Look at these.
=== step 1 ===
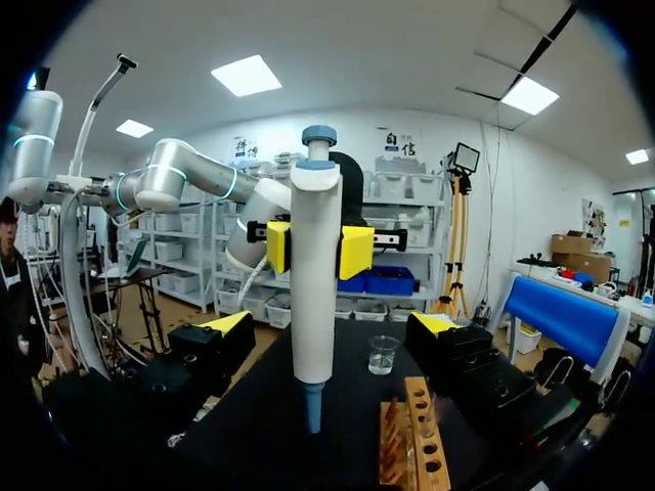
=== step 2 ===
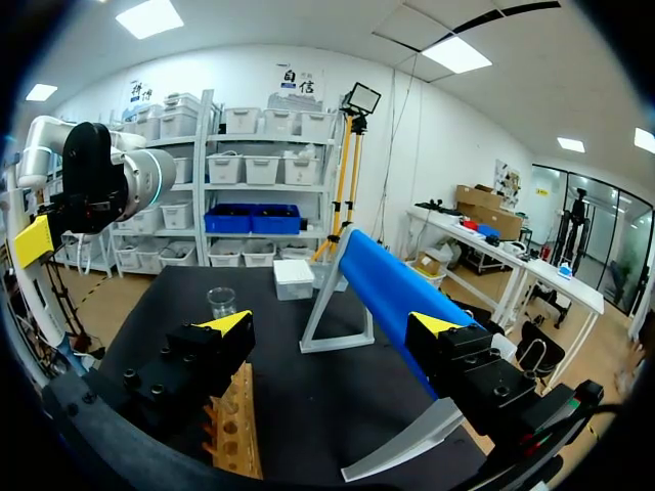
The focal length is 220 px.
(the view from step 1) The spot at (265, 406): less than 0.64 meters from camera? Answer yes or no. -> yes
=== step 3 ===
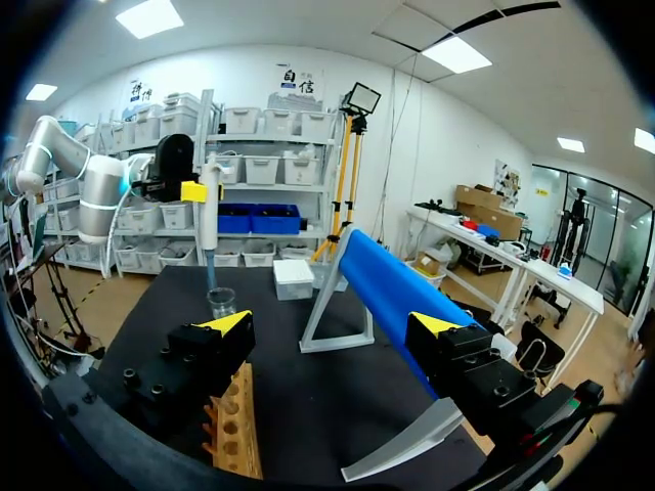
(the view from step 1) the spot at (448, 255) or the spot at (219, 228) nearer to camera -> The nearer one is the spot at (448, 255).
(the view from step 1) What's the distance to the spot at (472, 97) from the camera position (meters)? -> The camera is 1.64 meters from the spot at (472, 97).
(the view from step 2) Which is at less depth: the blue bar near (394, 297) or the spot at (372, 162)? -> The blue bar near (394, 297) is closer.
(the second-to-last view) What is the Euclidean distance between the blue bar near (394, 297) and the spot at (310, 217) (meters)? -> They're about 2.25 meters apart.
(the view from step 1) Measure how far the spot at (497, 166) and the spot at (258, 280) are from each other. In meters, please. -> Around 3.15 meters.
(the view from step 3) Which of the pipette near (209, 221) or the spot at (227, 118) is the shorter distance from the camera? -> It's the pipette near (209, 221).
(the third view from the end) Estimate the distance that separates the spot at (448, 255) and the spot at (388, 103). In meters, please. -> That's roughly 1.87 meters.
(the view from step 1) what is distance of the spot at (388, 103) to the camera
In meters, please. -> 2.18 meters or so.
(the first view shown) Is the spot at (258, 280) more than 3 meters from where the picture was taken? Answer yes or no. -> no
